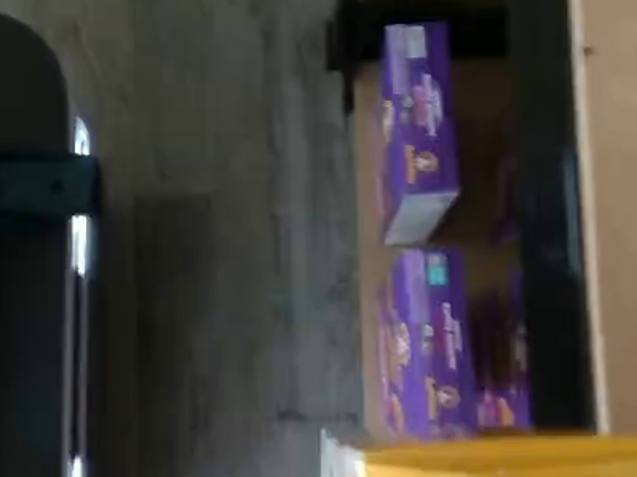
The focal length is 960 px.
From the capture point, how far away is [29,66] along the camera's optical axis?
0.699 m

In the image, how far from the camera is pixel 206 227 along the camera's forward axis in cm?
102.1

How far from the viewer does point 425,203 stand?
2.569 feet

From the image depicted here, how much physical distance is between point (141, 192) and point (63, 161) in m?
0.364

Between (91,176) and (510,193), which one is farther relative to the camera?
(510,193)

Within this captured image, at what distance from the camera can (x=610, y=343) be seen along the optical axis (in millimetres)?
278

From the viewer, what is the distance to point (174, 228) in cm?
101.8

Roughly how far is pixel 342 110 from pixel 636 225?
2.581ft

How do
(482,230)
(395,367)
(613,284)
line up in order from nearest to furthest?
(613,284) → (395,367) → (482,230)

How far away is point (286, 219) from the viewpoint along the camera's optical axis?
1.028 meters

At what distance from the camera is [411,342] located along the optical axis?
0.737m

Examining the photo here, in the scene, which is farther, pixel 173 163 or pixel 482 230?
pixel 173 163

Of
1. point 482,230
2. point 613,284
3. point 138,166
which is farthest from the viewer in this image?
point 138,166

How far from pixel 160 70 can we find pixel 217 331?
0.960 feet

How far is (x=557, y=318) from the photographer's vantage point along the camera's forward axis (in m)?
0.311

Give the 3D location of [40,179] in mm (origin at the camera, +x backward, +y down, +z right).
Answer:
(-656, -40, -190)

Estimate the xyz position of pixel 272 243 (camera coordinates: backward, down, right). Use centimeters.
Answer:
(-102.1, 0.5, -4.9)

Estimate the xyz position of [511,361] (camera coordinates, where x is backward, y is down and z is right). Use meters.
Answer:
(-0.790, 0.101, 0.158)

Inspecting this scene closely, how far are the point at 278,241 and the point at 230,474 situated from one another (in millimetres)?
249

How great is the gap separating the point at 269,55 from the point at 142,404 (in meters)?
0.402

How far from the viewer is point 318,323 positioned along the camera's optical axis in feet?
3.300

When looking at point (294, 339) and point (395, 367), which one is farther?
point (294, 339)

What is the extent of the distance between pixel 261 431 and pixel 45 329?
368 millimetres
